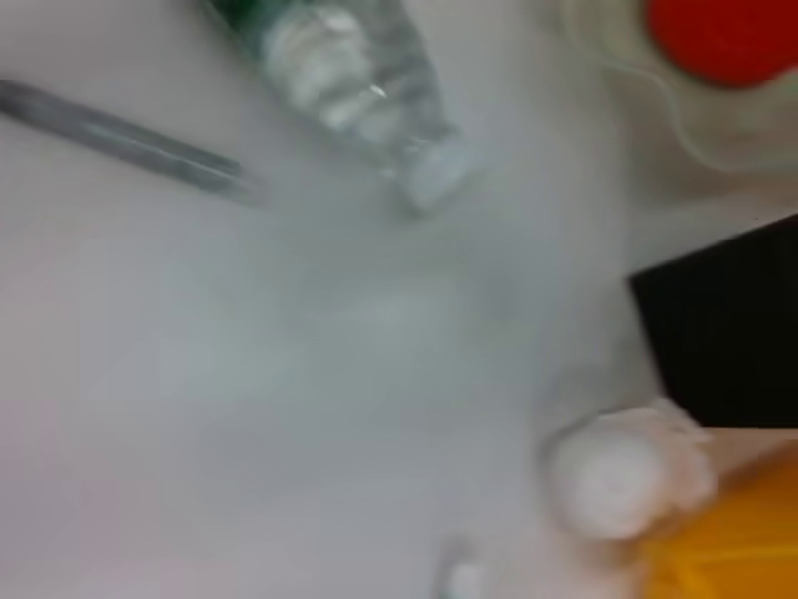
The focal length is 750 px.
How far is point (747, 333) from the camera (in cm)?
27.3
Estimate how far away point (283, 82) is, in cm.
28.4
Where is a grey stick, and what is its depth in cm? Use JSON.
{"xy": [126, 136], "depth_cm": 29.1}
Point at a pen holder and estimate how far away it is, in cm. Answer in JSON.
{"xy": [731, 326], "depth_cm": 28.0}
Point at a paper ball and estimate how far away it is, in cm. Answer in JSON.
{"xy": [624, 467], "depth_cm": 32.3}
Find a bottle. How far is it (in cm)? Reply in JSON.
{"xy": [362, 75], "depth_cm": 27.6}
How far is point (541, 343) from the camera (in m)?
0.324
